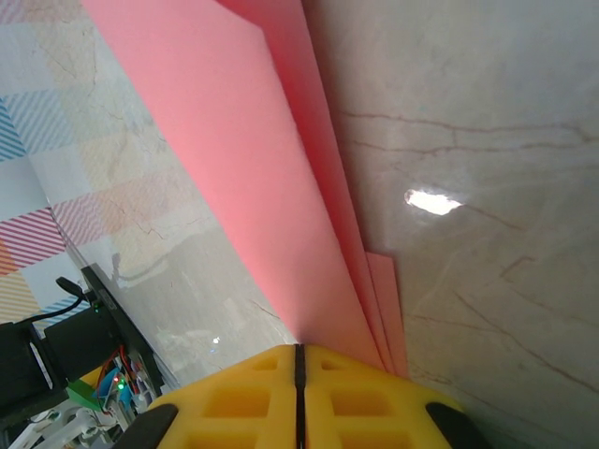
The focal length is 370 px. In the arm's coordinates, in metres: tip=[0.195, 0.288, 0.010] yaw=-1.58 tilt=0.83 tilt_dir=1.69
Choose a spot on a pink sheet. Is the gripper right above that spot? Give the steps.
Pink sheet: at (229, 98)
Where the gripper would land: (313, 354)
Offset right in the image ≈ -0.021 m
Offset up in the image ≈ 0.062 m
Image right, in the arm's axes = (cos(yaw), sin(yaw)) = (cos(-1.58), sin(-1.58)) = (-0.009, -1.000)
Image up, in the arm's axes = (-sin(yaw), cos(yaw)) = (1.000, -0.009)
Move = offset right × image right + offset up × image up = -0.021 × (-0.009, -1.000) + 0.062 × (1.000, -0.009) = (0.062, 0.020) m
Target = tip + move = (0.195, 0.288) + (0.062, 0.020) = (0.257, 0.308) m
Length of the move = √(0.062² + 0.020²) = 0.065 m
Lined up (within 0.02 m)? 0.065 ≥ 0.02, so no
